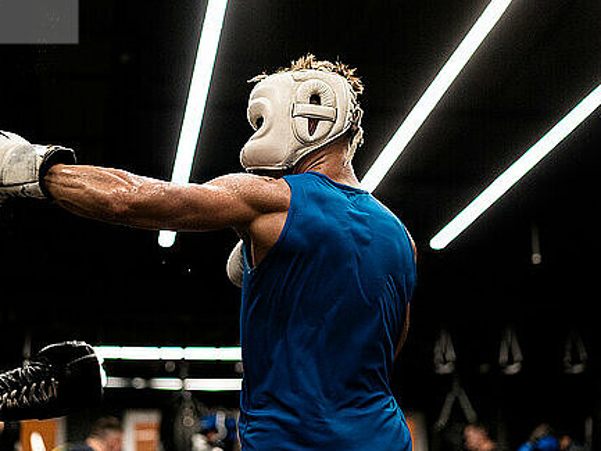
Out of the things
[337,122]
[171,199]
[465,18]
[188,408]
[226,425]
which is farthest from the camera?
[188,408]

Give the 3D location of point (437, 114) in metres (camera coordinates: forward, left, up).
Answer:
(6.62, -0.94, 0.76)

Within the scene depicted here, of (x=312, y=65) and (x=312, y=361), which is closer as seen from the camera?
(x=312, y=361)

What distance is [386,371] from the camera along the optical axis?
2.09 m

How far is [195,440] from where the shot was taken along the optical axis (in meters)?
9.70

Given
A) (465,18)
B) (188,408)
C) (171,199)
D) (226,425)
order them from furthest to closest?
1. (188,408)
2. (226,425)
3. (465,18)
4. (171,199)

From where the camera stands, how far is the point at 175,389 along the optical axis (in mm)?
17581

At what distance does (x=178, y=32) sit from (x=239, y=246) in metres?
3.40

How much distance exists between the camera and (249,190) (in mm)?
1944

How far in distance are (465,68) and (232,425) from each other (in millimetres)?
6090

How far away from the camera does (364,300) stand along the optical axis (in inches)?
79.3

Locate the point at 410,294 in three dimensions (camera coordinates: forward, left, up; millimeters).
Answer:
(2214, -251, -159)

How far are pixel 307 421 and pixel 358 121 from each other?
33.2 inches

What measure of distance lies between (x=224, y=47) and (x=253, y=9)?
46 centimetres

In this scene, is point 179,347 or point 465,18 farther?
point 179,347

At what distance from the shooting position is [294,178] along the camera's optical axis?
2.08 metres

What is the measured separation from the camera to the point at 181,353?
1422 cm

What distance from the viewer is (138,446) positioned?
17390 mm

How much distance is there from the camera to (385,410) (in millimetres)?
2001

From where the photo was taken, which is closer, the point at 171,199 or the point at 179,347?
the point at 171,199

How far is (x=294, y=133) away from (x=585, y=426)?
14.0 m

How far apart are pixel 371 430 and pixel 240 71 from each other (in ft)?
14.0

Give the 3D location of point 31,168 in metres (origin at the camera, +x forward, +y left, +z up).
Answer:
(1.88, 0.53, 0.11)
